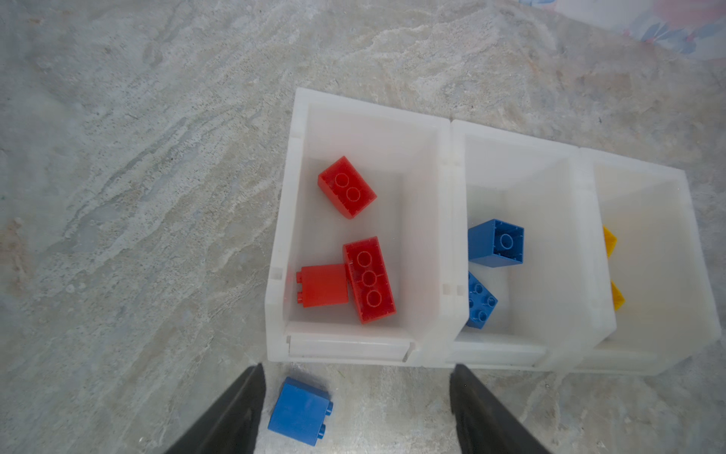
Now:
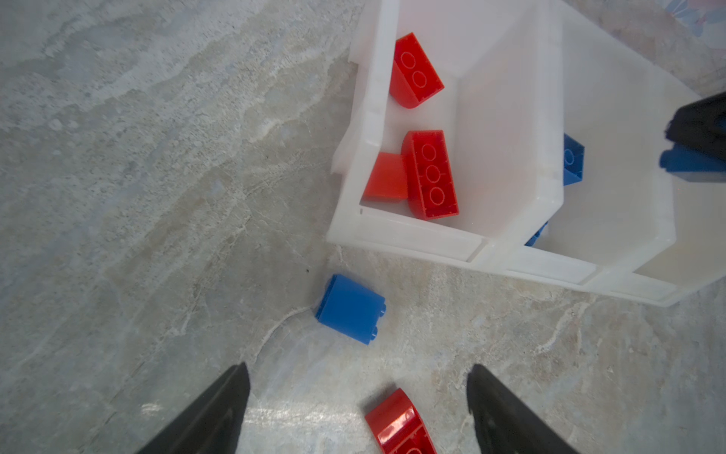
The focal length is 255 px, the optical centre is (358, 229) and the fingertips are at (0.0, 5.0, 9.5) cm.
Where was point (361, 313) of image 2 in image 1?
[306, 416]
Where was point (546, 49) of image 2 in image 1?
[447, 171]
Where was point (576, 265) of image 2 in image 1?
[521, 351]
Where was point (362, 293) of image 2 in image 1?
[306, 397]
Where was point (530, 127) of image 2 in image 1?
[434, 247]
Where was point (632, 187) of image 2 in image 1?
[568, 271]
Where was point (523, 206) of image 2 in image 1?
[434, 319]
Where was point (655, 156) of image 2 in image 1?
[583, 242]
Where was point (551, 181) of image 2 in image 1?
[454, 297]
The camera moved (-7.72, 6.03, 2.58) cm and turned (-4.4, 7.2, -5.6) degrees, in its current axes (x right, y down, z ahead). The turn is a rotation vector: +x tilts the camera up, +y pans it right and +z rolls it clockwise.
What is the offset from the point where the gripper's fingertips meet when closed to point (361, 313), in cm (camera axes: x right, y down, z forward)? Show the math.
Match in image 1: (306, 416)
Lens distortion: small
Without the rotation = (306, 416) rotated by (4.4, -7.2, 5.6) degrees = (258, 386)
Shift in x = 258 - 361 = -103 px
Pixels from centre = 258 - 358 = -100 px
Depth = (focal length · move right - pixels from centre · move ahead) / shift = (255 · (-7.72) - (-100) · 2.58) / (-103) = (-1968.6 - (-258)) / (-103) = -1710.6 / (-103) = 16.6 cm
Right of the camera ≈ 0.2 cm
Down from the camera ≈ 5.1 cm
From the fingertips = (right, down, depth) - fingertips = (0.2, 5.1, 16.6) - (0.0, 5.0, 9.5) = (0.2, 0.1, 7.1) cm
Between the fingers? no
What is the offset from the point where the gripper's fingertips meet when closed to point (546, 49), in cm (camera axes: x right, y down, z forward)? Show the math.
Match in image 1: (447, 171)
Lens distortion: small
Without the rotation = (447, 171) rotated by (4.4, -7.2, 5.6) degrees = (420, 160)
Shift in x = 420 - 546 = -126 px
Pixels from centre = 420 - 358 = 62 px
Depth = (focal length · move right - pixels from centre · move ahead) / shift = (255 · (-7.72) - 62 · 2.58) / (-126) = (-1968.6 - 159.96) / (-126) = -2128.56 / (-126) = 16.9 cm
Right of the camera ≈ 12.5 cm
Down from the camera ≈ -11.2 cm
From the fingertips = (right, down, depth) - fingertips = (12.5, -11.2, 16.9) - (0.0, 5.0, 9.5) = (12.5, -16.2, 7.4) cm
Between the fingers? no
